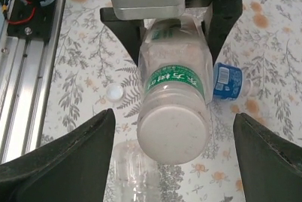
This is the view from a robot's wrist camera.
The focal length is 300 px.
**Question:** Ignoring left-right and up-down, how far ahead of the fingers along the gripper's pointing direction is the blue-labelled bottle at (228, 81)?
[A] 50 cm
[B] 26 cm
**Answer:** [B] 26 cm

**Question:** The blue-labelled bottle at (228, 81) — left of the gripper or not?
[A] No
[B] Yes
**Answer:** [A] No

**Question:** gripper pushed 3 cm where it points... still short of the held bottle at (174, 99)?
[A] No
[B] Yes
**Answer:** [A] No

